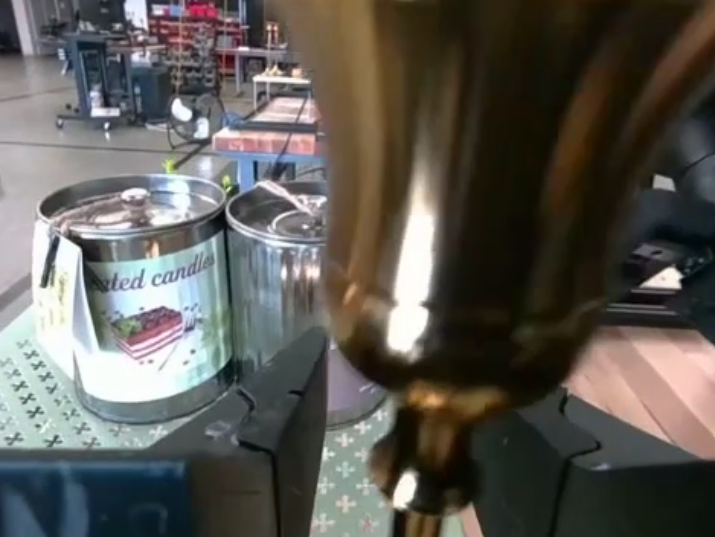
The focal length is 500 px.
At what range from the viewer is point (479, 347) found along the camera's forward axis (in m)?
0.055

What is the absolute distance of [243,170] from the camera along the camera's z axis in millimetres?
1613

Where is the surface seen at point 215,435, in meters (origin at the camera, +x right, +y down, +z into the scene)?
(-0.018, 0.021, 0.060)

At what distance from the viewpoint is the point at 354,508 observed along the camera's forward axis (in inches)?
7.24

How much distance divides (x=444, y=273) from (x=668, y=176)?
0.344 metres

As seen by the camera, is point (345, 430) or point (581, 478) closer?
point (581, 478)

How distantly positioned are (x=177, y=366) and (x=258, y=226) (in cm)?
6.9

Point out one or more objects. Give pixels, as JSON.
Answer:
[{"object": "gold holder", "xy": [491, 225]}]

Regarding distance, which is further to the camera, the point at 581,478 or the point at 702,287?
the point at 702,287

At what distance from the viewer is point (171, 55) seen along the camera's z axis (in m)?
4.463

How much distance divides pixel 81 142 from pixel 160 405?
4.728 m

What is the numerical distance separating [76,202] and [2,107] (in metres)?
5.315

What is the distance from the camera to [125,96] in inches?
178.47

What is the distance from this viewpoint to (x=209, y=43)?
4462mm

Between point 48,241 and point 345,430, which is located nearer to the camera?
point 48,241

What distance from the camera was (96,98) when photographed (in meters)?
4.533

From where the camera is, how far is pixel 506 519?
0.074 m

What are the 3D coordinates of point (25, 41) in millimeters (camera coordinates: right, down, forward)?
(-3010, -2050, 4355)
